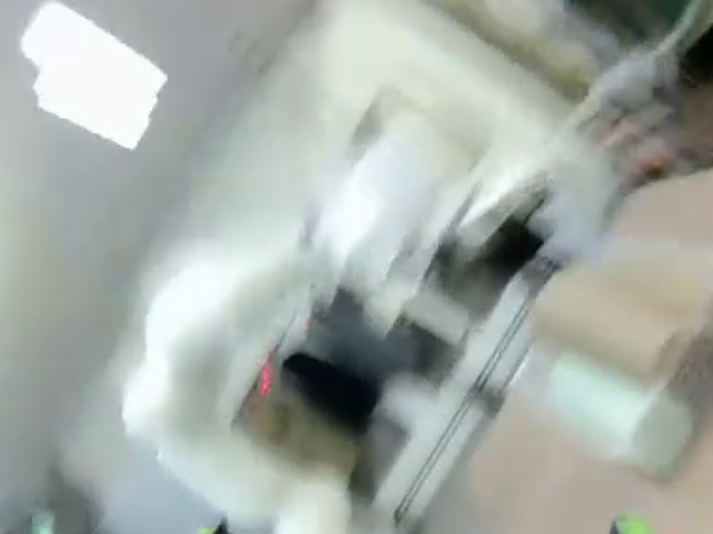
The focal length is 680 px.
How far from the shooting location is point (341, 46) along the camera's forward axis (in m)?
4.282

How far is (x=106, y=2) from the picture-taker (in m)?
2.224

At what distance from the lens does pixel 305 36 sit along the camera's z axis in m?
4.280

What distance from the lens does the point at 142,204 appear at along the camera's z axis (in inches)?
142.92

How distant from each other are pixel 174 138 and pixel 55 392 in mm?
1698

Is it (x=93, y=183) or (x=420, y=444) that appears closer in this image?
(x=93, y=183)

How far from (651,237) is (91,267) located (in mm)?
3135

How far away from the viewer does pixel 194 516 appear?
3.937 metres

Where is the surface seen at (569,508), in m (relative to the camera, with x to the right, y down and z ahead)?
(0.241, 0.275, 0.721)

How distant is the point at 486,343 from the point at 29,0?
326.2cm

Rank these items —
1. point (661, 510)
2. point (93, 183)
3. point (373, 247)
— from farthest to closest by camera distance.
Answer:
point (93, 183)
point (373, 247)
point (661, 510)

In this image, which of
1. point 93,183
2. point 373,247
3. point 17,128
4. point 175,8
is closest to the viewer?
point 373,247

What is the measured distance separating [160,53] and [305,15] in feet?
5.183

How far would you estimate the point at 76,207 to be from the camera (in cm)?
294.9

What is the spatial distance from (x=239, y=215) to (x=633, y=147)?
95.63 inches

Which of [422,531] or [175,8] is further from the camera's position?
[422,531]

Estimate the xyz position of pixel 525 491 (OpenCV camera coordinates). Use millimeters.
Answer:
(227, 302, 869)

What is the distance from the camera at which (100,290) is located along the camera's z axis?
3.771 metres

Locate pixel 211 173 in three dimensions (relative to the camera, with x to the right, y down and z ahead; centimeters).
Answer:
(-93.1, -60.2, 431.1)

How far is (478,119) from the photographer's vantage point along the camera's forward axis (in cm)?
425.8

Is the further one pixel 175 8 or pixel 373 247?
pixel 175 8

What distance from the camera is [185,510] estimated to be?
3937 millimetres

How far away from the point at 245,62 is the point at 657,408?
3.572 meters
